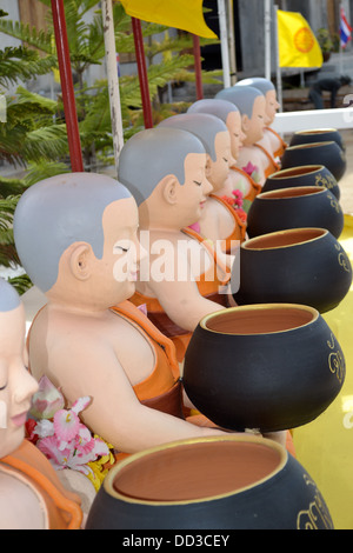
the monk statue located at (101, 280) how wide
Tell me briefly.
=> About 0.37 m, judging by the image.
Tell me how far into the scene the monk statue located at (101, 280) sits, measured from the camera. Tell me briefly.
=> Maybe 2.67 m.
What depth does the camera see the metal pole located at (142, 72) at? Answer in a sentence.
=> I'd say 3.66 m.
